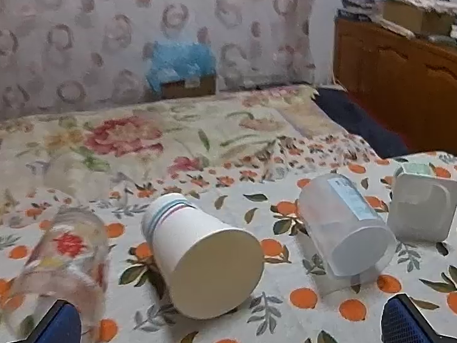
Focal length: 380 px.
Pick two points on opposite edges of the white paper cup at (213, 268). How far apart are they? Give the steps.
Physical size ≈ 9.1 cm
Endpoints: (183, 195), (231, 309)
Size in pixels = √((231 − 183)² + (309 − 195)²) = 124 px
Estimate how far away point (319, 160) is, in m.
1.005
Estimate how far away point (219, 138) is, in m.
1.131
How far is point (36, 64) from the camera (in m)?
1.762
